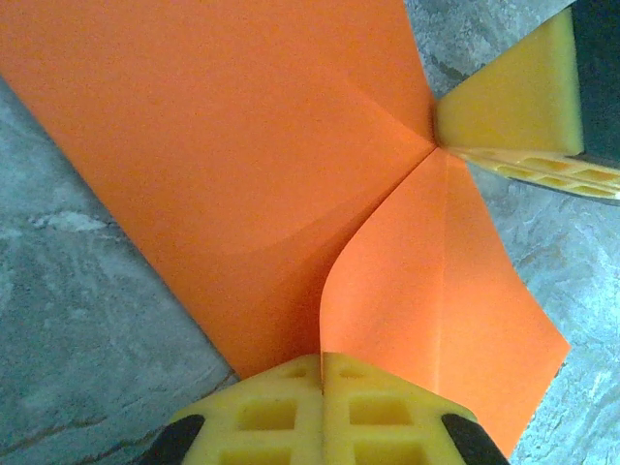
Input: How far into the scene is point column 386, row 169, counting from the camera?
a) 0.109 meters b) 0.230 meters c) 0.487 meters
Output: a) 0.109 meters
Input: Give me the depth of point column 149, row 265.
a) 0.076 meters b) 0.162 meters c) 0.237 meters d) 0.111 meters
Output: a) 0.076 meters
Input: How far off is point column 292, row 161 from whoever took this picture?
a) 0.093 meters b) 0.199 meters
Output: a) 0.093 meters
Input: For point column 120, row 89 and point column 477, row 209, which is farther from the camera?
a) point column 477, row 209 b) point column 120, row 89
Output: a) point column 477, row 209
Input: Distance, point column 292, row 161 to point column 149, row 265?
a) 0.040 meters b) 0.064 meters
Output: a) 0.040 meters
Input: Tell me how far into the scene point column 511, row 414 sits, measured from the camera.
a) 0.138 meters b) 0.294 meters
Output: a) 0.138 meters
Input: Compute the norm of the vector from point column 120, row 89 to point column 511, row 414.
a) 0.399 meters b) 0.159 meters c) 0.252 meters
Output: b) 0.159 meters
Input: Estimate the real-world distance between point column 386, row 169 and point column 477, row 209.
a) 0.043 meters b) 0.025 meters
Output: a) 0.043 meters
